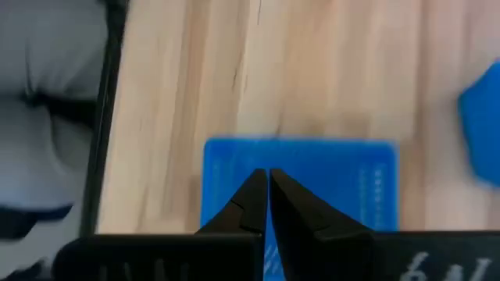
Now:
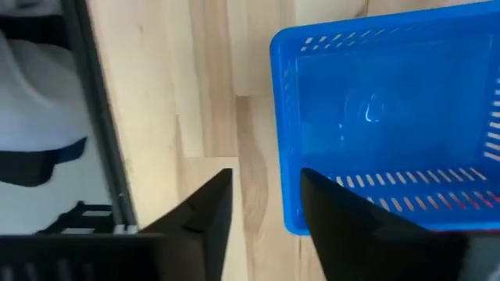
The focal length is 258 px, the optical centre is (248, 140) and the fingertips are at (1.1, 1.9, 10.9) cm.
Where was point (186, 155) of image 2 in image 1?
[147, 216]
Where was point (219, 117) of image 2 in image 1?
[177, 189]
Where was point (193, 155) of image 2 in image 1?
[152, 215]
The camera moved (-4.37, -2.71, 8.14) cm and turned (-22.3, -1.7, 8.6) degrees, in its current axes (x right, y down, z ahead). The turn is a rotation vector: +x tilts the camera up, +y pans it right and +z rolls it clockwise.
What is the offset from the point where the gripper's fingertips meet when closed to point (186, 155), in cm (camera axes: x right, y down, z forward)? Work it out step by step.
Match in image 1: (147, 216)
Lens distortion: small
Without the rotation = (147, 216) rotated by (22.3, 1.7, -8.6) degrees = (165, 126)
Shift in y = 126 - 155 = -29 px
Pixels from centre = 126 - 140 = -14 px
Depth = (focal length · move down - pixels from centre · move ahead) / shift = (258 · (-2.71) - (-14) · 8.14) / (-29) = (-699.18 - (-113.96)) / (-29) = -585.22 / (-29) = 20.2 cm
Right of the camera = (x - centre x) · depth / focal length = (186 - 248) · 20.2 / 258 = -4.9 cm
Down from the camera = (y - centre y) · depth / focal length = (155 - 140) · 20.2 / 258 = 1.2 cm
Offset = (right, down, depth) - fingertips = (-4.9, 1.2, 20.2) - (1.1, 1.9, 10.9) = (-6.0, -0.7, 9.3) cm
Would closing now pinch that exact spot? no
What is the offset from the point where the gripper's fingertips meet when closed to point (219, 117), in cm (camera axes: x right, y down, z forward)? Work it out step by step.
Match in image 1: (177, 189)
Lens distortion: small
Without the rotation = (177, 189) rotated by (22.3, 1.7, -8.6) degrees = (186, 97)
Shift in x = 186 - 219 = -33 px
Pixels from centre = 186 - 248 = -62 px
Depth = (focal length · move right - pixels from centre · move ahead) / shift = (258 · (-4.37) - (-62) · 8.14) / (-33) = (-1127.46 - (-504.68)) / (-33) = -622.78 / (-33) = 18.9 cm
Right of the camera = (x - centre x) · depth / focal length = (219 - 248) · 18.9 / 258 = -2.1 cm
Down from the camera = (y - centre y) · depth / focal length = (117 - 140) · 18.9 / 258 = -1.7 cm
Offset = (right, down, depth) - fingertips = (-2.1, -1.7, 18.9) - (1.1, 1.9, 10.9) = (-3.2, -3.6, 8.0) cm
Would closing now pinch that exact spot? no
